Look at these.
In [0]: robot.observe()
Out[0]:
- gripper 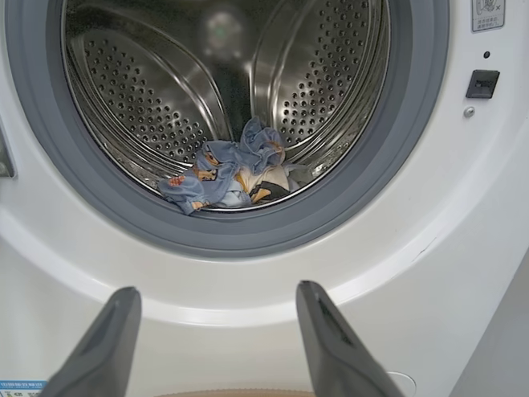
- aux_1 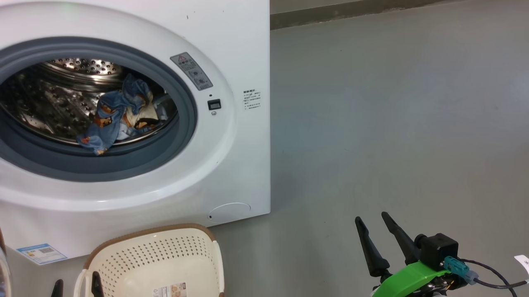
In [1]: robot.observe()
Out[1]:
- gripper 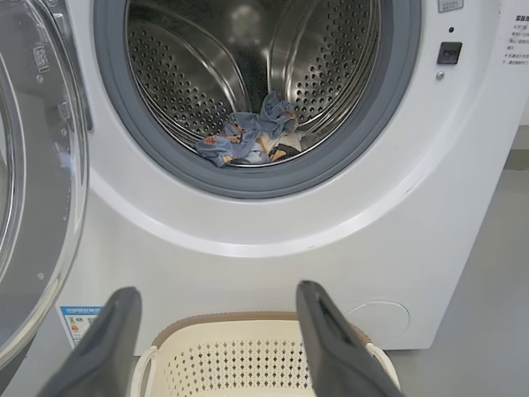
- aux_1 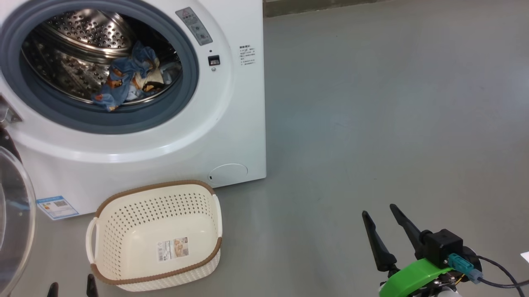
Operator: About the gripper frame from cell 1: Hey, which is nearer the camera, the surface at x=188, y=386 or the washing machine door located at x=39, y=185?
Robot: the washing machine door located at x=39, y=185
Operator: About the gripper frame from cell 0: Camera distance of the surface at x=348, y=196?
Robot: 35.5 cm
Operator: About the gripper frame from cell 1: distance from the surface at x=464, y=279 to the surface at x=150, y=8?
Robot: 77.4 cm
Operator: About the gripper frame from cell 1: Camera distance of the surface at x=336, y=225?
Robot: 50.4 cm
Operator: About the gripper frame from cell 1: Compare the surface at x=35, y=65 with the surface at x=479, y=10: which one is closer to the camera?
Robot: the surface at x=35, y=65
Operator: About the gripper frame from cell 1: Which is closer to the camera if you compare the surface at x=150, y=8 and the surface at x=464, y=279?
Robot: the surface at x=150, y=8
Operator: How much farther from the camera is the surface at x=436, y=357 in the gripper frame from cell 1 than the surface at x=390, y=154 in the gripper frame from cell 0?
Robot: 29.2 cm
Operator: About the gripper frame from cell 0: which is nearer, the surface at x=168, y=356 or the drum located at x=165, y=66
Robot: the surface at x=168, y=356
